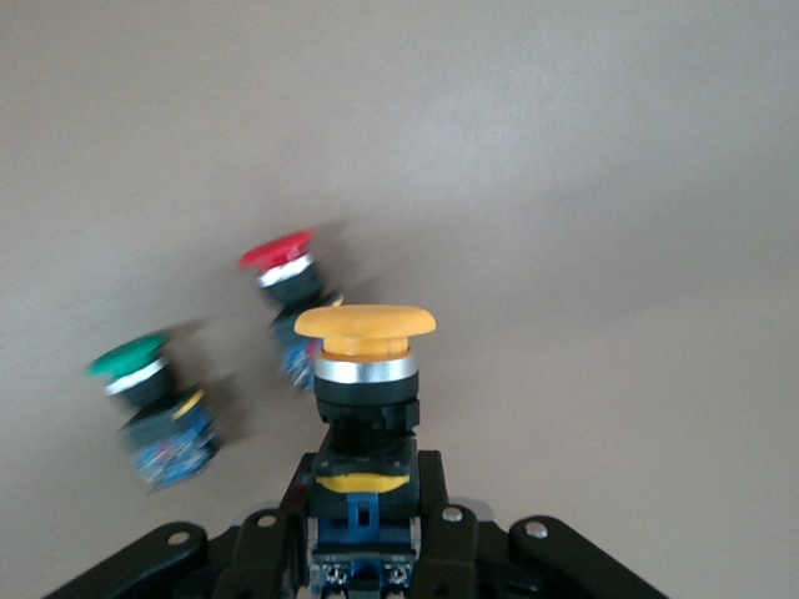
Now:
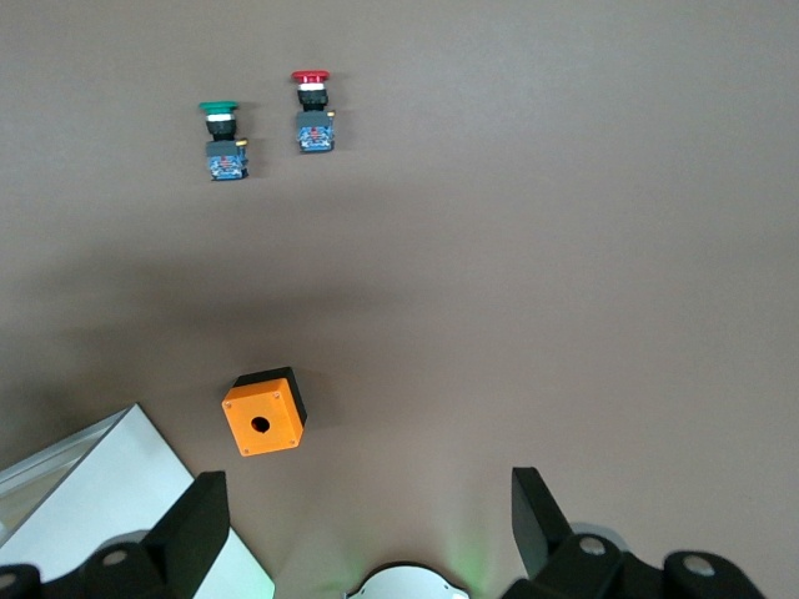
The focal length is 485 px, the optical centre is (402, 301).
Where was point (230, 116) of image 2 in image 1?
[157, 365]
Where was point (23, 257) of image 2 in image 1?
out of view
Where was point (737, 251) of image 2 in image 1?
out of view
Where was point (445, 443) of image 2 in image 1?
out of view
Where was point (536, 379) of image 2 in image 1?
out of view
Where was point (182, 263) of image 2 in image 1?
out of view
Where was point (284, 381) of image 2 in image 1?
out of view
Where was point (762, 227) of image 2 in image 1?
out of view
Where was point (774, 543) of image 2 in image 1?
out of view
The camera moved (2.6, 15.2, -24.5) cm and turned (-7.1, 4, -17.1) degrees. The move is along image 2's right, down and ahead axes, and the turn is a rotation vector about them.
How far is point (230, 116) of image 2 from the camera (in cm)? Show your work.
In image 1: (157, 365)
Lens distortion: small
With the camera's turn undone = (157, 365) rotated by (7.1, -4, 17.1) degrees = (114, 224)
Parallax in x = 114 - 230 = -116 px
Pixels from centre = 114 - 402 = -288 px
Depth = (focal length * move right - pixels from centre * move ahead) / parallax = (485 * 2.6 - (-288) * (-24.5)) / (-116) = (1261 - 7056) / (-116) = -5795 / (-116) = 50.0 cm
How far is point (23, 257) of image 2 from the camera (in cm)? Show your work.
In image 1: out of view, so can't triangulate
Estimated depth ≈ 56.7 cm
